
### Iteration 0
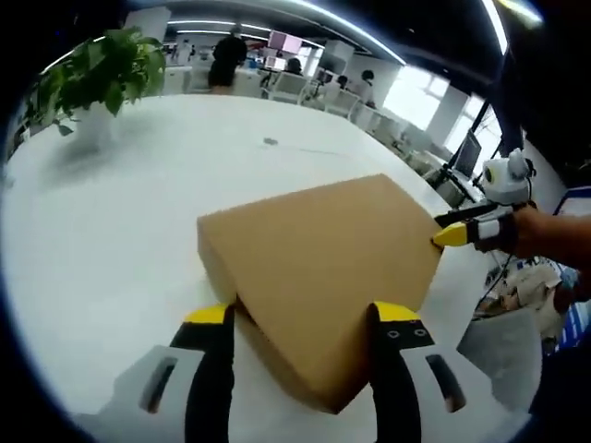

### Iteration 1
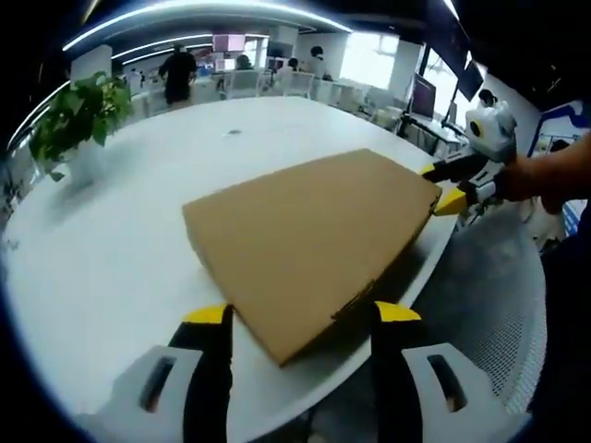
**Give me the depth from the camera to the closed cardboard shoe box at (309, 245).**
about 134 mm

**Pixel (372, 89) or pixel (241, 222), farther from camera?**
pixel (372, 89)

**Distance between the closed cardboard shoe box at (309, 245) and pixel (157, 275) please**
about 204 mm

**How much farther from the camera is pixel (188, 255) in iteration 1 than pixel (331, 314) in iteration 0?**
120 mm

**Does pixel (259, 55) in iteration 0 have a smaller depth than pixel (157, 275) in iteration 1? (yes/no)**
no

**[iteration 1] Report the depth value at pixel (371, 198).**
about 195 mm

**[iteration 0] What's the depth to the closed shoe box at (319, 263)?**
about 123 mm

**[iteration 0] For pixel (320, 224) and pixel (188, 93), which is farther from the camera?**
pixel (188, 93)

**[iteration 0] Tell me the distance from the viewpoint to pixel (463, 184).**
about 668 mm

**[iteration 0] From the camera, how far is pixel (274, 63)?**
about 2456 mm

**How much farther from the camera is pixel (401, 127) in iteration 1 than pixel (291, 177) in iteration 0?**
581 mm

